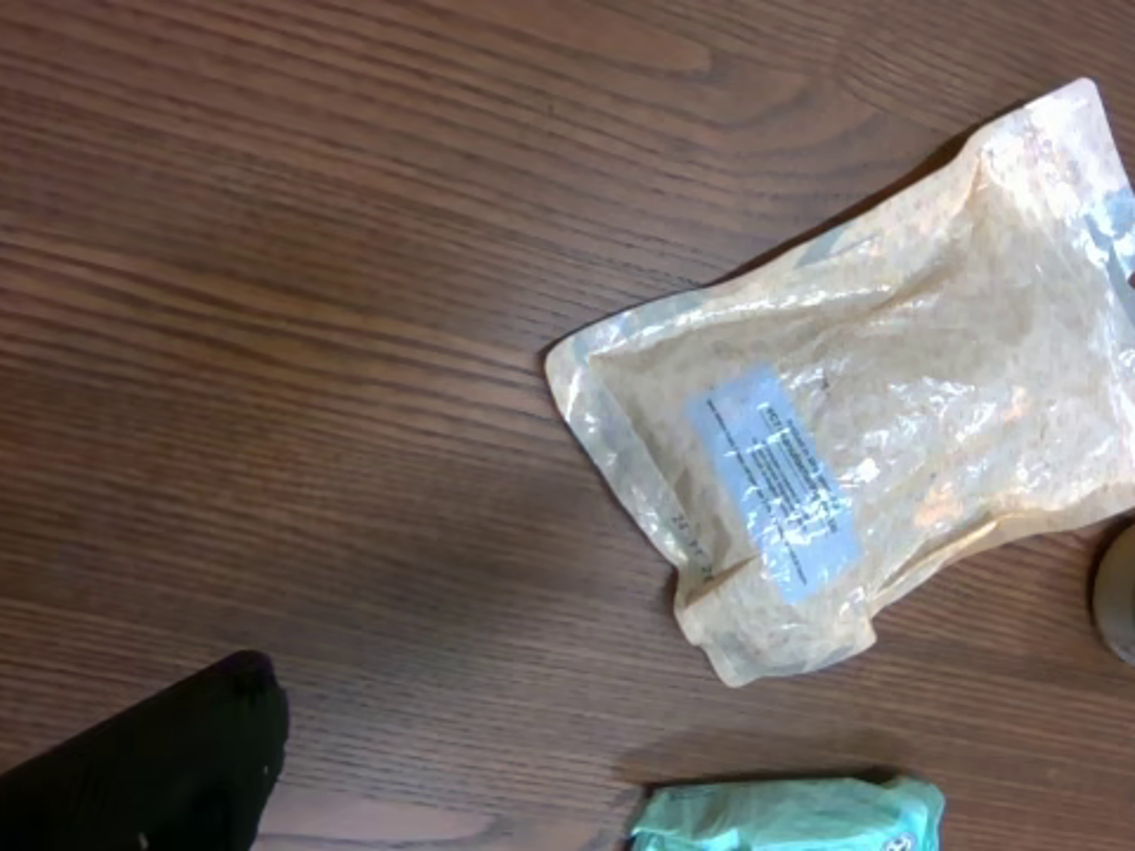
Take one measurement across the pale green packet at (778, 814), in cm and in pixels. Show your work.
Actual size ≈ 11.2 cm
Opposite edges: (641, 814), (939, 814)
Size in the image = 939 - 641 = 298 px
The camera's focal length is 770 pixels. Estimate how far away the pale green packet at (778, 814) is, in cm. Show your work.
Distance = focal length × actual size / size in the image = 770 × 11.2 / 298 = 28.9 cm
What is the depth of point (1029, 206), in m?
0.29
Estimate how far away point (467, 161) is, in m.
0.26
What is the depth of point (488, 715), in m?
0.27
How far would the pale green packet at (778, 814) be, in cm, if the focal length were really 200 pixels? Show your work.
Distance = focal length × actual size / size in the image = 200 × 11.2 / 298 = 7.5 cm
